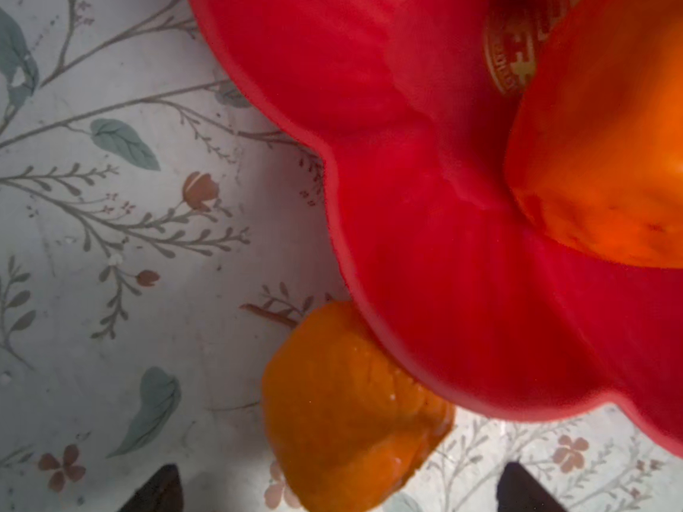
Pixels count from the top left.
distance camera the floral desk at (x=15, y=303)
Measure in mm. Answer in a sentence.
The floral desk at (x=15, y=303) is at a depth of 119 mm.
depth from camera for the spot at pixel (x=0, y=120)
Measure in mm. Answer in a sentence.
The spot at pixel (x=0, y=120) lies at roughly 120 mm from the camera.
How far is the spot at pixel (x=64, y=267) from the glossy red scalloped bowl at (x=384, y=285)? Measure in mm. Answer in a sentence.
Going straight from the spot at pixel (x=64, y=267) to the glossy red scalloped bowl at (x=384, y=285) covers 99 mm.
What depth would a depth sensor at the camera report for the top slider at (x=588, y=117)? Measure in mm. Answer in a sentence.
I'd need a view that shows the top slider, and this one doesn't.
At which pixel can you see the fruit bowl, and how far away, in mm?
(x=311, y=25), 113 mm
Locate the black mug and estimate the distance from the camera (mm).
I don't see any black mug in this image.
